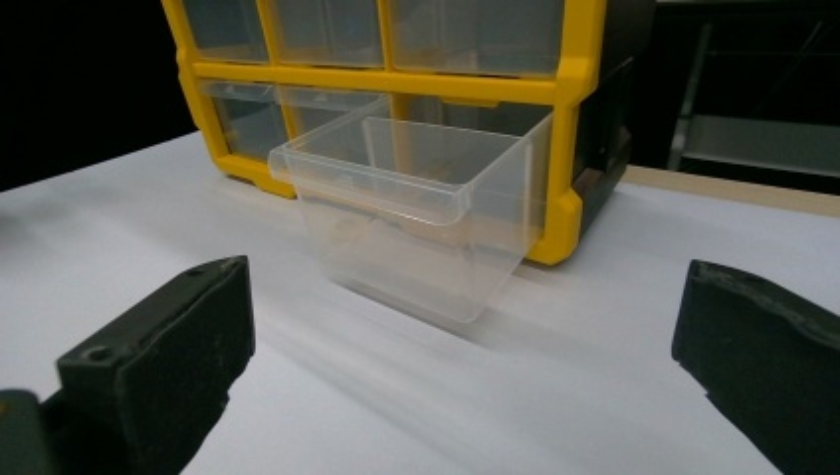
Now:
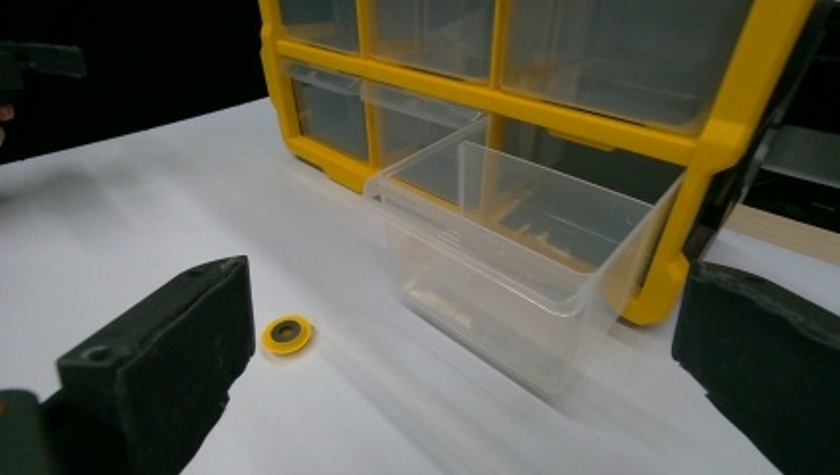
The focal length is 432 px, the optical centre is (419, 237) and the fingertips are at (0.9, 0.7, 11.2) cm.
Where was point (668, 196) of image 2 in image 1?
[540, 130]
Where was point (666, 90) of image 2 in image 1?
[534, 54]
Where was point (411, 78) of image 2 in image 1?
[317, 74]
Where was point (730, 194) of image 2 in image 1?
[608, 141]
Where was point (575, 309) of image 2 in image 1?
[457, 216]
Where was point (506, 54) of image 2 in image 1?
[394, 38]
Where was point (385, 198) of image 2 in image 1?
[291, 165]
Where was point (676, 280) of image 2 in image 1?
[569, 211]
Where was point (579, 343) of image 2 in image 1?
[476, 273]
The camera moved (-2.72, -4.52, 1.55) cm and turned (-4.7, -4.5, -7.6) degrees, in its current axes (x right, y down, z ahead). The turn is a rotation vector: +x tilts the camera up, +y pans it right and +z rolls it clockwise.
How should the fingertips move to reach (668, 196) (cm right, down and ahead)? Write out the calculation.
Match in image 1: (540, 130)
Lens distortion: small
Without the rotation = (540, 130) rotated by (4.7, 4.5, 7.6) degrees = (597, 108)
Shift in y = 108 − 196 = -88 px
Pixels from centre = 108 − 237 = -129 px
Depth = (focal length × move down − pixels from centre × move ahead) ÷ shift = (432 × (-4.52) − (-129) × 1.55) ÷ (-88) = (-1952.64 − (-199.95)) ÷ (-88) = -1752.69 ÷ (-88) = 19.9 cm
Right of the camera = (x − centre x) × depth ÷ focal length = (668 − 419) × 19.9 ÷ 432 = 11.5 cm
Down from the camera = (y − centre y) × depth ÷ focal length = (196 − 237) × 19.9 ÷ 432 = -1.9 cm
Offset = (right, down, depth) − fingertips = (11.5, -1.9, 19.9) − (0.9, 0.7, 11.2) = (10.6, -2.6, 8.7) cm
Between the fingers? no
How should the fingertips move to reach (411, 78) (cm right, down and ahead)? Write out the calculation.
Match in image 1: (317, 74)
Lens distortion: small
Without the rotation = (317, 74) rotated by (4.7, 4.5, 7.6) degrees = (374, 24)
Shift in y = 24 − 78 = -54 px
Pixels from centre = 24 − 237 = -213 px
Depth = (focal length × move down − pixels from centre × move ahead) ÷ shift = (432 × (-4.52) − (-213) × 1.55) ÷ (-54) = (-1952.64 − (-330.15)) ÷ (-54) = -1622.49 ÷ (-54) = 30.0 cm
Right of the camera = (x − centre x) × depth ÷ focal length = (411 − 419) × 30.0 ÷ 432 = -0.6 cm
Down from the camera = (y − centre y) × depth ÷ focal length = (78 − 237) × 30.0 ÷ 432 = -11.0 cm
Offset = (right, down, depth) − fingertips = (-0.6, -11.0, 30.0) − (0.9, 0.7, 11.2) = (-1.5, -11.7, 18.8) cm
Between the fingers? no
